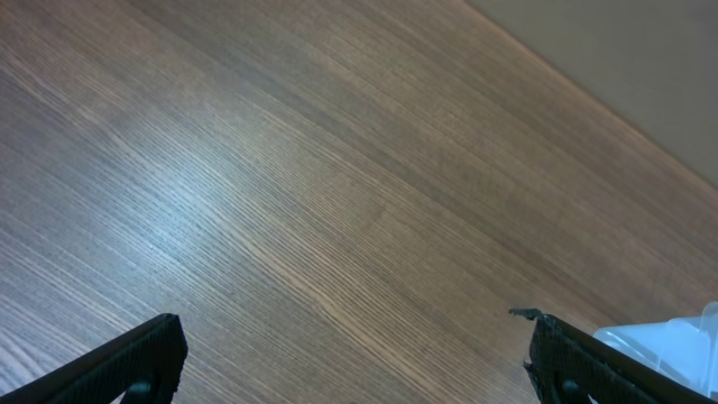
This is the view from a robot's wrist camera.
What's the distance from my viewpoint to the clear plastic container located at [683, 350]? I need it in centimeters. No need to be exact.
30 cm.
